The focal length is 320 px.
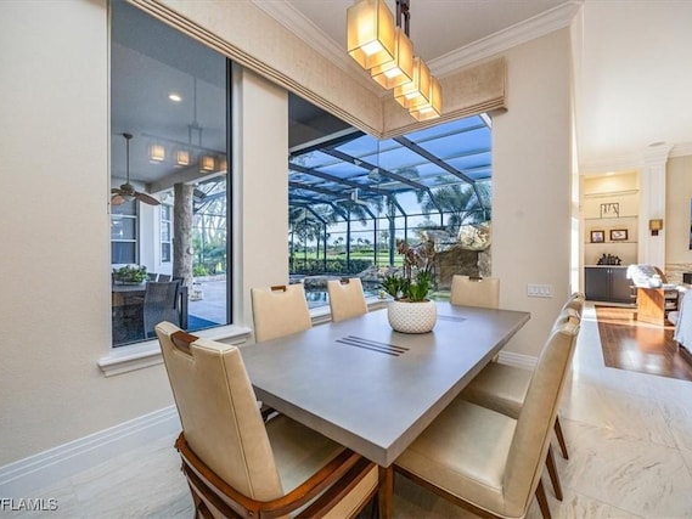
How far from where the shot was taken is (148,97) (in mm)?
2316

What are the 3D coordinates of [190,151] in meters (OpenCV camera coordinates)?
(-1.20, -0.84, 2.54)

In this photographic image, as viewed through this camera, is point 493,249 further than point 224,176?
Yes

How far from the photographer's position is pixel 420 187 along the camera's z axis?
16.2ft

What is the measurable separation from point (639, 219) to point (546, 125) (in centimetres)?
586

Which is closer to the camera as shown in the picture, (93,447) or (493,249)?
(93,447)

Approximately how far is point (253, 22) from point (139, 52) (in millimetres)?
862

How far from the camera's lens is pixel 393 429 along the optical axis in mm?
852

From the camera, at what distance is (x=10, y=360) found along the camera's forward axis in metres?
1.66

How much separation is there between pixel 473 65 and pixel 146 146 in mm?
3180

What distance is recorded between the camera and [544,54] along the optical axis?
2919 mm

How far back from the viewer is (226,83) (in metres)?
2.68

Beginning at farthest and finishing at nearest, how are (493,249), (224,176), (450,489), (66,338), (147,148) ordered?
1. (493,249)
2. (224,176)
3. (147,148)
4. (66,338)
5. (450,489)

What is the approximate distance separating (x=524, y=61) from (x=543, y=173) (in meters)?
1.14

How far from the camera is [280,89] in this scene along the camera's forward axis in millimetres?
2910

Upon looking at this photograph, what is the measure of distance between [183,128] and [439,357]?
245 centimetres

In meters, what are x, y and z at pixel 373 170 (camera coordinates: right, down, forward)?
(0.41, -1.26, 4.50)

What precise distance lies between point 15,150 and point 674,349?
619cm

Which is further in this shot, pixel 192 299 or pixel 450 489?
pixel 192 299

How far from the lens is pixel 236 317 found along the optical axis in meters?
2.71

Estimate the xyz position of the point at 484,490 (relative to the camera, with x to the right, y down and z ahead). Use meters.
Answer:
(0.46, 0.76, 1.02)

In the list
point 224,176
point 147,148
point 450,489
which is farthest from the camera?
point 224,176

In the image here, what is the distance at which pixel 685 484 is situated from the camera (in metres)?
1.54
